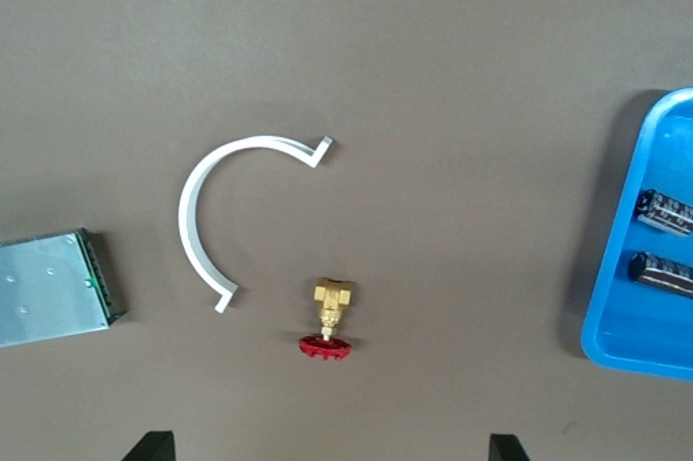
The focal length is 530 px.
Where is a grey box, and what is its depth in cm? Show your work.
Location: (34, 286)
Endpoints: (28, 240), (47, 340)
Size in the image = √((47 - 28)² + (340 - 240)²) = 102 px
True size ≈ 10.2 cm
Distance = focal length · true size / size in the image = 530 · 10.2 / 102 = 53.0 cm
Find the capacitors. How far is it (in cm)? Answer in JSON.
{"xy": [667, 213], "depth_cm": 46.6}
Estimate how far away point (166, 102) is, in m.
0.487
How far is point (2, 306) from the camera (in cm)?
51.6
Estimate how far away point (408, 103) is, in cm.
47.9
